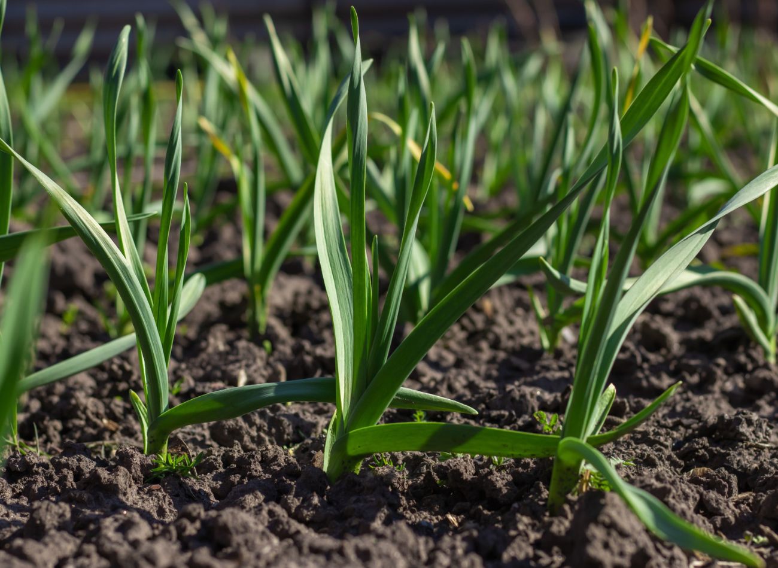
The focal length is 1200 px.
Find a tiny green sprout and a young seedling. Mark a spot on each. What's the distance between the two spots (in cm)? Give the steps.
Tiny green sprout: pixel (174, 466), depth ≈ 62.5 cm
Young seedling: pixel (593, 334), depth ≈ 53.8 cm
Offset across the image ≈ 21.5 cm
Depth offset = 62.5 − 53.8 = 8.7 cm
Total distance = √(offset across the image² + depth offset²) = √(21.5² + 8.7²) = 23.2 cm
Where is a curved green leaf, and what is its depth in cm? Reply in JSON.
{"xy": [274, 395], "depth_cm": 60.3}
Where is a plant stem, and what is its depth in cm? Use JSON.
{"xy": [562, 481], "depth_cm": 56.7}
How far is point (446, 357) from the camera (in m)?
0.820
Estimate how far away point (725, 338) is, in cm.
82.6
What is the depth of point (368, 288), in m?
0.597
